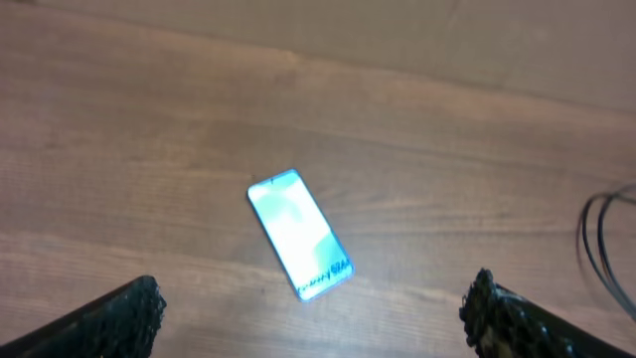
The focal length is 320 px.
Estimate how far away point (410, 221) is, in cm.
43.8
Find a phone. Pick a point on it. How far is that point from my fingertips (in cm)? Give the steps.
Where the fingertips would meet: pixel (315, 293), depth ≈ 9.5 cm
Phone: pixel (305, 243), depth ≈ 39.7 cm
Forward = object depth − fingertip depth = 39.7 − 9.5 = 30.2 cm
Right of the fingertips ≈ -1.5 cm
Down from the fingertips ≈ 4.4 cm
Distance = √(forward² + right² + down²) = √(30.2² + (-1.5)² + 4.4²) = 30.6 cm
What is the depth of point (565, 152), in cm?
53.5
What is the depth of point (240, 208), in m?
0.416
